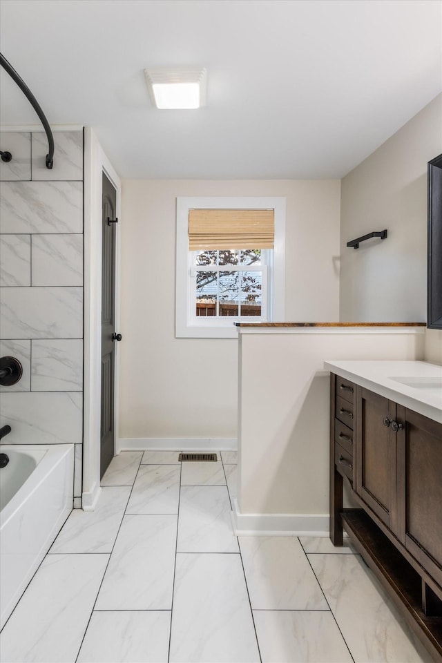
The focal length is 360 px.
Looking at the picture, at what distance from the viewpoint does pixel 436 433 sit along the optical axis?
1.05m

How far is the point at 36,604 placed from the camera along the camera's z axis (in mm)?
1436

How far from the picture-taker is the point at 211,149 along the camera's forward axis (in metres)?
2.45

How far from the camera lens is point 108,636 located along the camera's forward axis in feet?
4.23

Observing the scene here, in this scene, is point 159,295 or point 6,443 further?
point 159,295

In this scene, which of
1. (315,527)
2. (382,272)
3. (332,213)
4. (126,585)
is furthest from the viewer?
(332,213)

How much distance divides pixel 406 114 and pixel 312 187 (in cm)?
107

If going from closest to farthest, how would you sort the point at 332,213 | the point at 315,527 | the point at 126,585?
the point at 126,585 < the point at 315,527 < the point at 332,213

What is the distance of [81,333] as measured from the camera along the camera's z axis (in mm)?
2182

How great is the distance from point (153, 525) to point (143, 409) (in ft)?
3.97

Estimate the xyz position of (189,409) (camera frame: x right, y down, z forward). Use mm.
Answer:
(-269, 666, 3098)

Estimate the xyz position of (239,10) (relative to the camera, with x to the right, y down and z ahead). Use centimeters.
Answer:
(7, -118, 133)

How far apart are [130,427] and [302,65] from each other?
2.74 m

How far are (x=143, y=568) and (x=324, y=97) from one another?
247 centimetres

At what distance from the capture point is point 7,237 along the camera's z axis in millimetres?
2156

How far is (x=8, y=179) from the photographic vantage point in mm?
2146

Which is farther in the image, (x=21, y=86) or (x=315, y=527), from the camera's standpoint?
(x=315, y=527)

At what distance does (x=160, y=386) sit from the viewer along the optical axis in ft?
10.1

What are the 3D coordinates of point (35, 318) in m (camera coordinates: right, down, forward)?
(-1.11, -0.08, 2.17)

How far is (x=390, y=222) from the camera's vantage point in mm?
2266

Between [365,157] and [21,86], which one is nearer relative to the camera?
[21,86]

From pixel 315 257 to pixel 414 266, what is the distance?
111 cm

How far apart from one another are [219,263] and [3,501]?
7.42 ft
